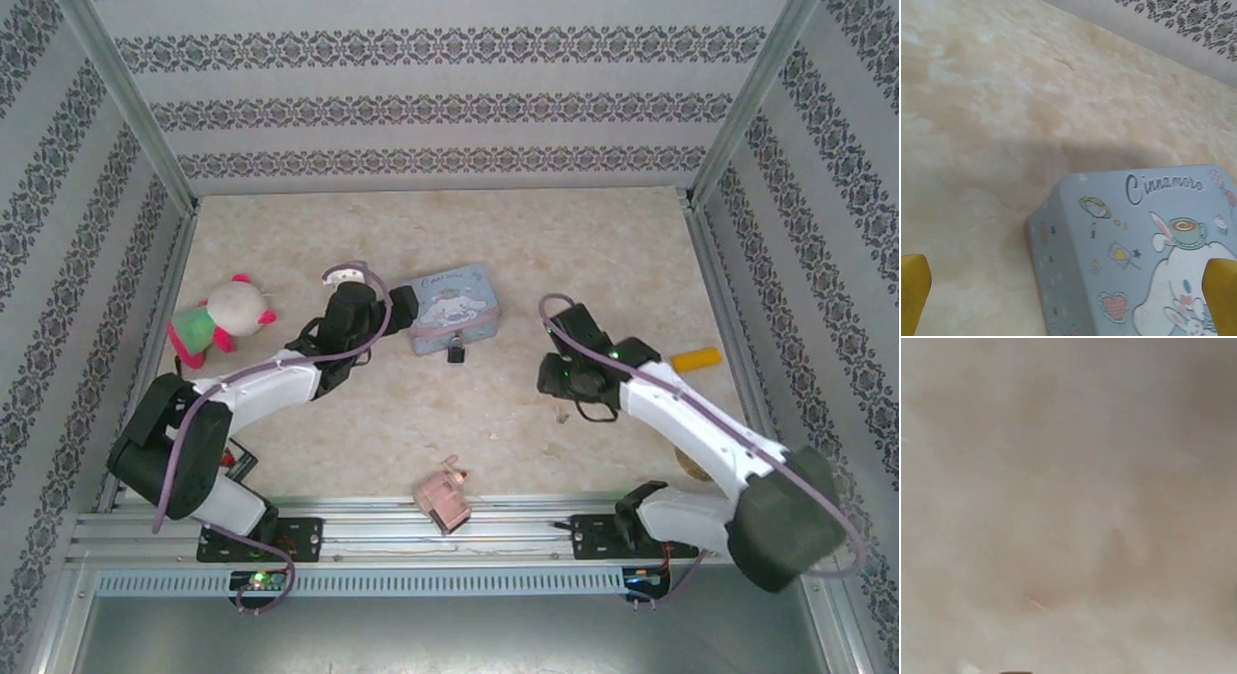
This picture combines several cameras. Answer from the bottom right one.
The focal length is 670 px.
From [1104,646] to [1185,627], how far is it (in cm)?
2.3

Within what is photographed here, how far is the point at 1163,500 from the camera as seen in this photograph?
177 mm

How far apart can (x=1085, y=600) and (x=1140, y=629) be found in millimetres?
17

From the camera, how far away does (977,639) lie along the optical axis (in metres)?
0.197

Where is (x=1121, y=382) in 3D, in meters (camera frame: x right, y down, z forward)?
(0.014, -0.033, 0.175)

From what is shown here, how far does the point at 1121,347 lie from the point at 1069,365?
0.050 ft

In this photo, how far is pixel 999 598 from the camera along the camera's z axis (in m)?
0.193

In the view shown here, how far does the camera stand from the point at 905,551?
7.83 inches

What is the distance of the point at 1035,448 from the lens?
184mm

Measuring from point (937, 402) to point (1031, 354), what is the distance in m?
0.030

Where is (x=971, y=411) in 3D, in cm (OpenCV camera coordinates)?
(-2.7, -2.6, 18.8)

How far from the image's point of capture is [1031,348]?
18.1 centimetres

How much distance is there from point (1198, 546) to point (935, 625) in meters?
0.079

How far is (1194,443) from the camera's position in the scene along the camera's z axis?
17.3cm

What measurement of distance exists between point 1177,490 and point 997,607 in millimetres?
61

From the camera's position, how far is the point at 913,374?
0.191m

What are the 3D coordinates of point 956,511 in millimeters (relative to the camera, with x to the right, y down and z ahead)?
(-31, 1, 193)

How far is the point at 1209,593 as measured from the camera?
17.7 centimetres
